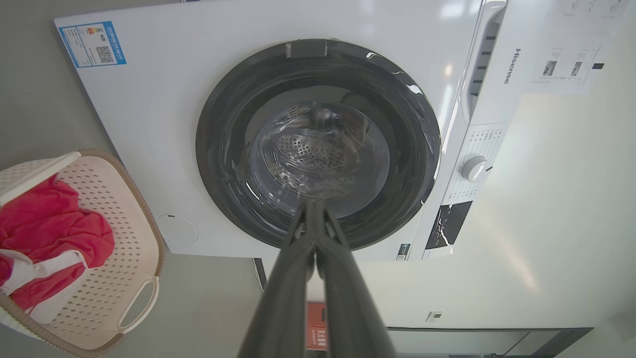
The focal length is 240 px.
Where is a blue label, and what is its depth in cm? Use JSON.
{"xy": [92, 44], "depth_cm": 43.6}
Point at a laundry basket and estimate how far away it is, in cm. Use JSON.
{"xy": [123, 224], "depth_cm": 49.6}
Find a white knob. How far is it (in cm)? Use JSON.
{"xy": [474, 168], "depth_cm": 55.8}
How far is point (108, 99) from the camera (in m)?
0.49
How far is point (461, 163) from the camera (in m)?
0.56
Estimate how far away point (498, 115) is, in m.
0.51
